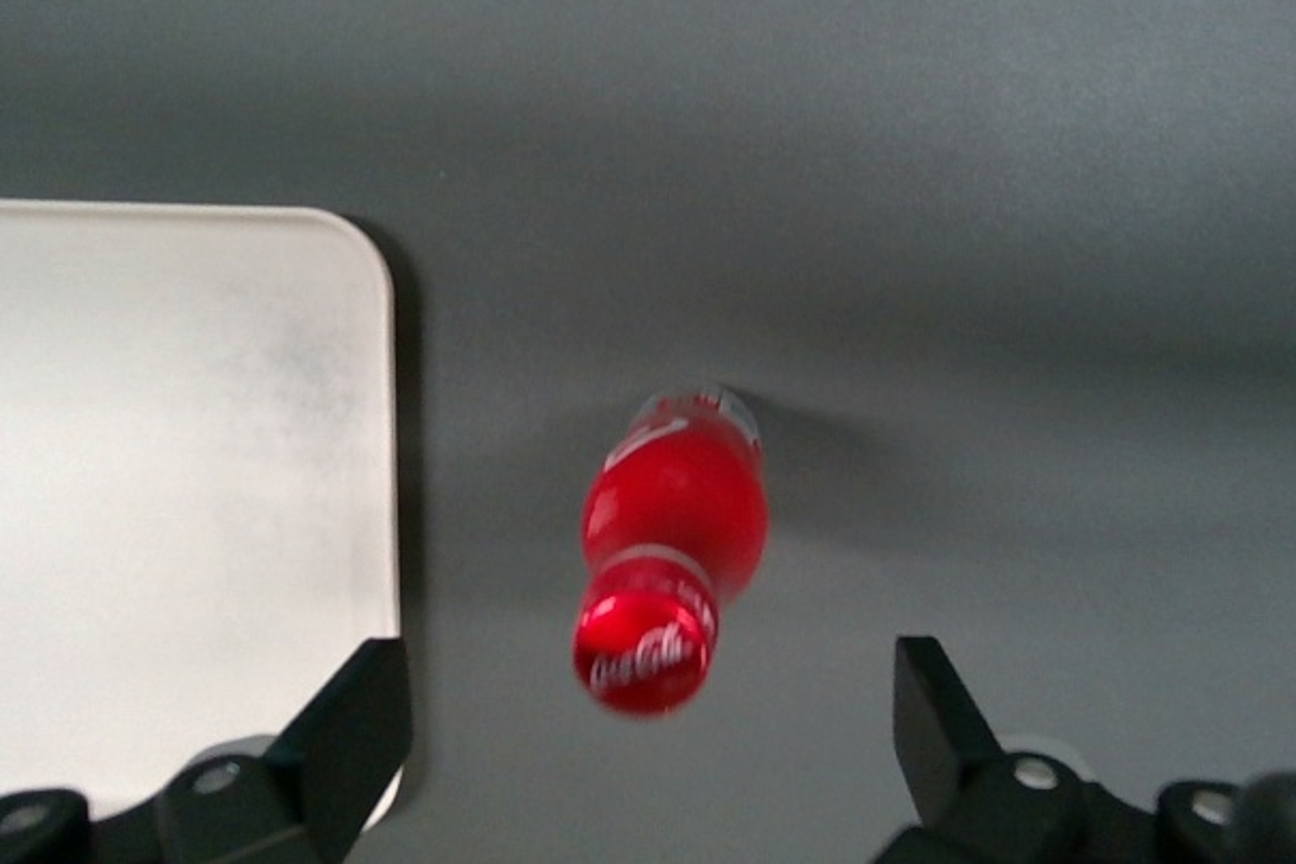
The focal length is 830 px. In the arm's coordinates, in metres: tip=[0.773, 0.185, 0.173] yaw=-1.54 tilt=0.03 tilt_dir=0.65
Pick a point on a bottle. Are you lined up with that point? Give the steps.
Bottle: at (672, 529)
Going straight down, the gripper lands at: (642, 653)
Gap right in the picture: about 0.004 m
Gap up in the picture: about 0.013 m
Picture right, in the arm's axes = (cos(yaw), sin(yaw)) = (cos(-1.54), sin(-1.54)) = (0.031, -1.000)
Picture up, in the arm's axes = (-sin(yaw), cos(yaw)) = (1.000, 0.031)
Move = gap right * picture right + gap up * picture up = 0.004 * (0.031, -1.000) + 0.013 * (1.000, 0.031) = (0.013, -0.004) m
New position = tip + move = (0.773, 0.185) + (0.013, -0.004) = (0.786, 0.181) m
Length of the move = sqrt(0.013^2 + (-0.004)^2) = 0.014 m
Lined up (within 0.02 m)? 0.014 < 0.02, so yes
